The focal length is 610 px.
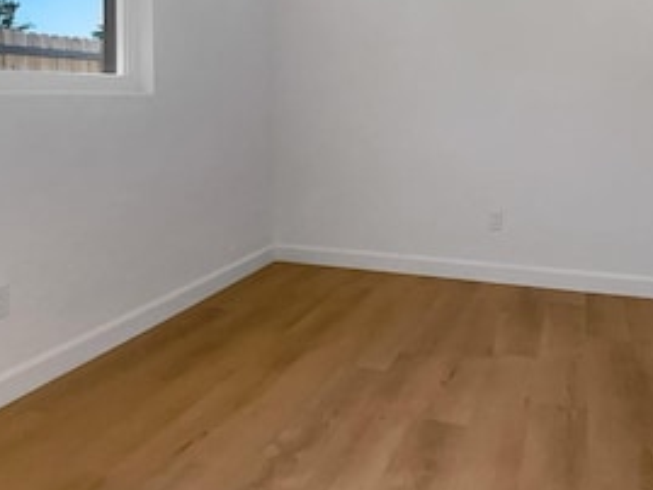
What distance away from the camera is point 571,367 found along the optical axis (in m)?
2.81

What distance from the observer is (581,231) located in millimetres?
3740

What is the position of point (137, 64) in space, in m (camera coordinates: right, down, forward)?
(-0.99, -0.95, 3.02)

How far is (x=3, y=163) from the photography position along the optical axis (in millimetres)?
2272

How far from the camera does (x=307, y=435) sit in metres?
2.28

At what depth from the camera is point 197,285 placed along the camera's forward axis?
358 centimetres

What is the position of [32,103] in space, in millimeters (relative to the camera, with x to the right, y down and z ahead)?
(-1181, -582, 2354)

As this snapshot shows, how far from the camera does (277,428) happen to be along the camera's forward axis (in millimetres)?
2329

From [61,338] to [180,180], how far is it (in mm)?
1035

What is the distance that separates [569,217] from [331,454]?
91.0 inches

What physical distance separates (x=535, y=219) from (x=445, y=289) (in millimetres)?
708

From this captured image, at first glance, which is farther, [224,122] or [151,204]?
[224,122]

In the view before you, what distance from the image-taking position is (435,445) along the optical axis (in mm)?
2239

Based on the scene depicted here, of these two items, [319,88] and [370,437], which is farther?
[319,88]

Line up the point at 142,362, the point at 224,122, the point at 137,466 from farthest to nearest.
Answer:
the point at 224,122 > the point at 142,362 > the point at 137,466

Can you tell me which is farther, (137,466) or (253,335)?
(253,335)

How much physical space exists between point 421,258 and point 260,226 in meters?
1.11

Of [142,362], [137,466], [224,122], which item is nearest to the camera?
[137,466]

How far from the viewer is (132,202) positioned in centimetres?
298

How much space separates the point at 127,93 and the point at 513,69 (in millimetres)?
2303

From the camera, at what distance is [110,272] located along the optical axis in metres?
2.90

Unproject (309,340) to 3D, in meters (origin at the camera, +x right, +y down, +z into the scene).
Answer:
(-0.09, 0.42, 3.07)

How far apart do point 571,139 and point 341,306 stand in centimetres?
171
